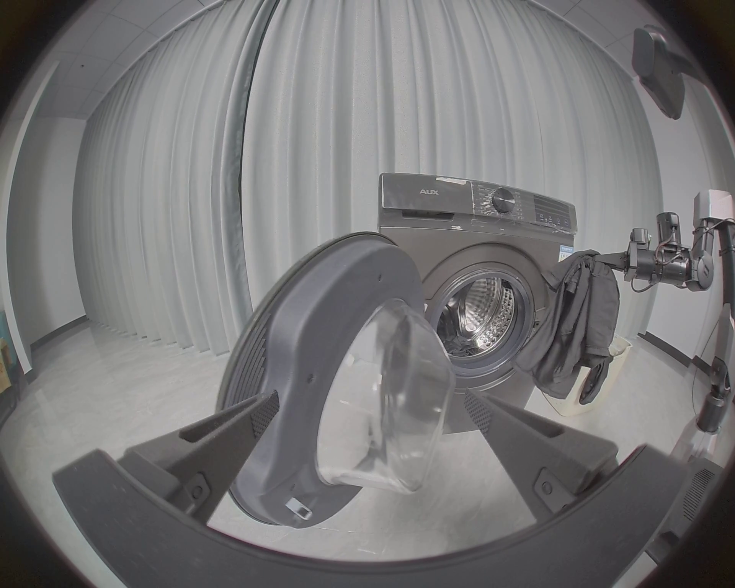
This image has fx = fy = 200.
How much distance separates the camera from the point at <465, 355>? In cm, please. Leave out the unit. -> 61.4
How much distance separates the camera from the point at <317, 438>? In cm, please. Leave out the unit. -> 16.2
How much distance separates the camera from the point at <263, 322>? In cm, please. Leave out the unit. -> 12.7
